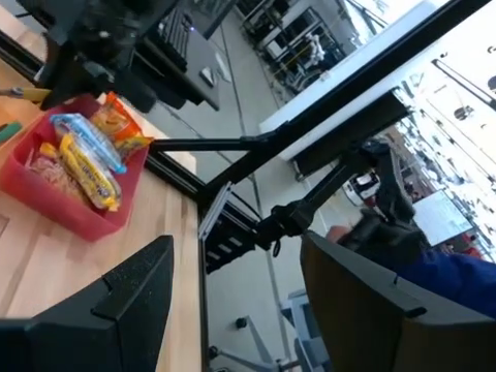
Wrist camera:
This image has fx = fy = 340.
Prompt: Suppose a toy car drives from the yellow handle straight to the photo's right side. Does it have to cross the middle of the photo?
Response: yes

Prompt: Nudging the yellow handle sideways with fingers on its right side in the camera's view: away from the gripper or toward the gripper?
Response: away from the gripper

